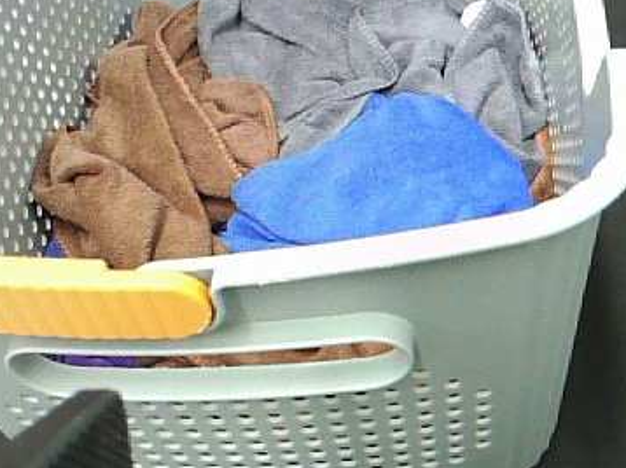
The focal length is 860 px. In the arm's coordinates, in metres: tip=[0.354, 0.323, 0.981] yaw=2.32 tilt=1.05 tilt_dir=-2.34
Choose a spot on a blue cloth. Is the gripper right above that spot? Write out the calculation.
Blue cloth: pixel (382, 166)
Going straight down, the gripper lands: below the image
Gap right in the image ≈ -0.021 m
Gap up in the image ≈ 0.227 m
Image right, in the arm's axes = (cos(yaw), sin(yaw)) = (cos(2.32), sin(2.32)) = (-0.681, 0.732)
Image up, in the arm's axes = (-sin(yaw), cos(yaw)) = (-0.732, -0.681)
Move = gap right × image right + gap up × image up = -0.021 × (-0.681, 0.732) + 0.227 × (-0.732, -0.681) = (-0.152, -0.170) m
New position = tip + move = (0.354, 0.323) + (-0.152, -0.170) = (0.202, 0.153) m
Length of the move = √((-0.152)² + (-0.170)²) = 0.228 m
Lined up (within 0.02 m)? 0.228 ≥ 0.02, so no
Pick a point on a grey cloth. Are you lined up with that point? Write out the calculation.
Grey cloth: pixel (357, 42)
Going straight down, the gripper lands: below the image
Gap right in the image ≈ -0.037 m
Gap up in the image ≈ 0.327 m
Image right, in the arm's axes = (cos(yaw), sin(yaw)) = (cos(2.32), sin(2.32)) = (-0.681, 0.732)
Image up, in the arm's axes = (-sin(yaw), cos(yaw)) = (-0.732, -0.681)
Move = gap right × image right + gap up × image up = -0.037 × (-0.681, 0.732) + 0.327 × (-0.732, -0.681) = (-0.214, -0.250) m
New position = tip + move = (0.354, 0.323) + (-0.214, -0.250) = (0.140, 0.073) m
Length of the move = √((-0.214)² + (-0.250)²) = 0.329 m
Lined up (within 0.02 m)? 0.329 ≥ 0.02, so no
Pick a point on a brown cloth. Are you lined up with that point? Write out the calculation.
Brown cloth: pixel (147, 154)
Going straight down, the gripper lands: below the image
Gap right in the image ≈ -0.136 m
Gap up in the image ≈ 0.238 m
Image right, in the arm's axes = (cos(yaw), sin(yaw)) = (cos(2.32), sin(2.32)) = (-0.681, 0.732)
Image up, in the arm's axes = (-sin(yaw), cos(yaw)) = (-0.732, -0.681)
Move = gap right × image right + gap up × image up = -0.136 × (-0.681, 0.732) + 0.238 × (-0.732, -0.681) = (-0.082, -0.262) m
New position = tip + move = (0.354, 0.323) + (-0.082, -0.262) = (0.272, 0.061) m
Length of the move = √((-0.082)² + (-0.262)²) = 0.275 m
Lined up (within 0.02 m)? 0.275 ≥ 0.02, so no
